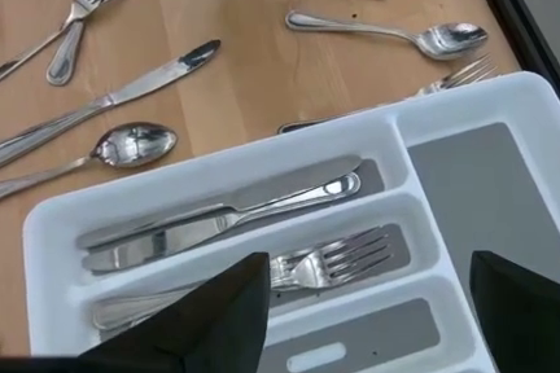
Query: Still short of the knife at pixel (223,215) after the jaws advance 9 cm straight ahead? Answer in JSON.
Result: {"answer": true}
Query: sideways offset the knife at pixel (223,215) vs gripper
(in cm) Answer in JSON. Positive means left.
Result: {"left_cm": 8.9}
